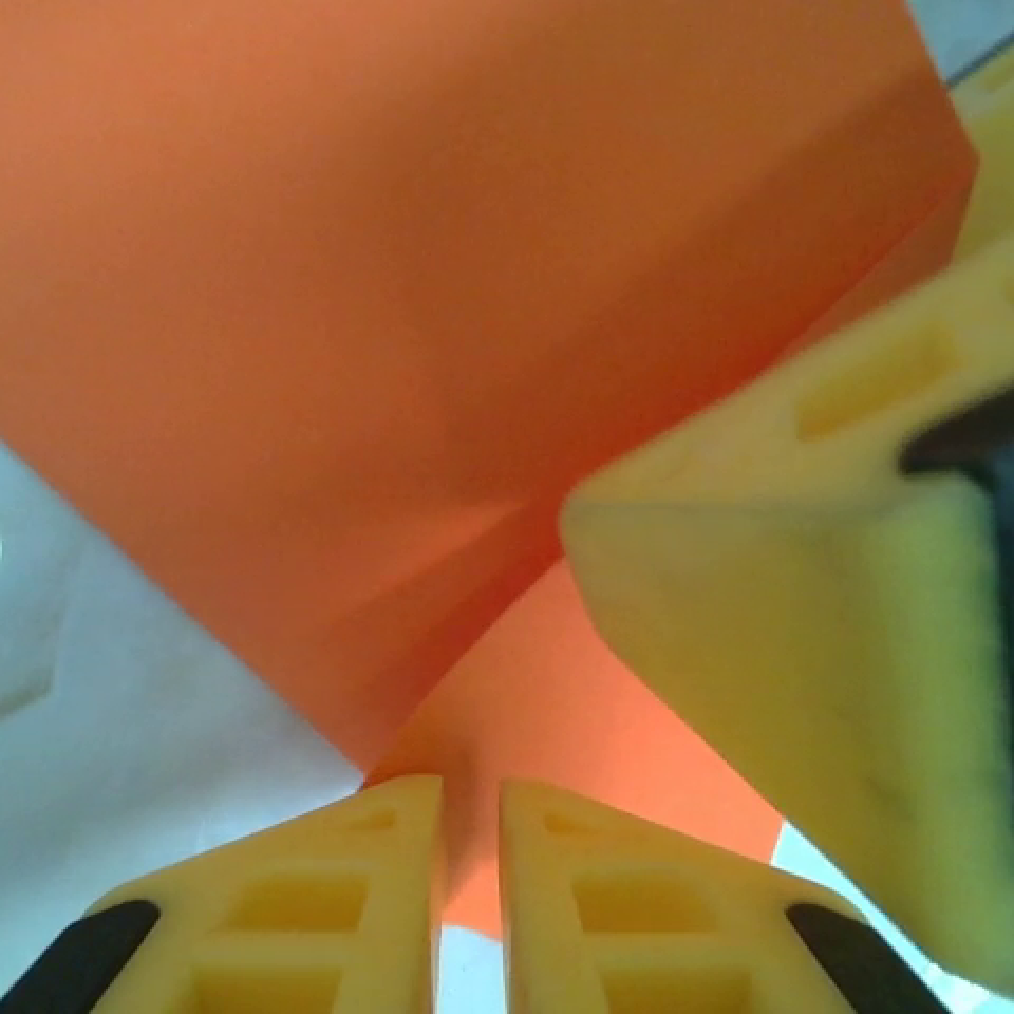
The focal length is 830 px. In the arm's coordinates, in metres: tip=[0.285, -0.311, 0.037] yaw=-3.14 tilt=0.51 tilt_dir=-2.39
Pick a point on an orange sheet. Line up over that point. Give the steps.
Orange sheet: at (309, 284)
Spot straight below the gripper: (453, 792)
Error right in the image ≈ -0.015 m
Error up in the image ≈ 0.060 m
Image right, in the arm's axes = (cos(yaw), sin(yaw)) = (cos(-3.14), sin(-3.14)) = (-1.000, -0.002)
Image up, in the arm's axes = (-sin(yaw), cos(yaw)) = (0.002, -1.000)
Move = error right × image right + error up × image up = -0.015 × (-1.000, -0.002) + 0.060 × (0.002, -1.000) = (0.015, -0.060) m
New position = tip + move = (0.285, -0.311) + (0.015, -0.060) = (0.300, -0.371) m
Distance to move = √(0.015² + (-0.060)²) = 0.062 m
Lined up before moving (within 0.02 m)? 0.062 ≥ 0.02, so no
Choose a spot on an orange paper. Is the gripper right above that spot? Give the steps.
Orange paper: at (539, 706)
Spot straight below the gripper: (453, 792)
Error right in the image ≈ 0.011 m
Error up in the image ≈ 0.009 m
Image right, in the arm's axes = (cos(yaw), sin(yaw)) = (cos(-3.14), sin(-3.14)) = (-1.000, -0.002)
Image up, in the arm's axes = (-sin(yaw), cos(yaw)) = (0.002, -1.000)
Move = error right × image right + error up × image up = 0.011 × (-1.000, -0.002) + 0.009 × (0.002, -1.000) = (-0.011, -0.009) m
New position = tip + move = (0.285, -0.311) + (-0.011, -0.009) = (0.274, -0.320) m
Distance to move = √((-0.011)² + (-0.009)²) = 0.014 m
Lined up (within 0.02 m)? 0.014 < 0.02, so yes
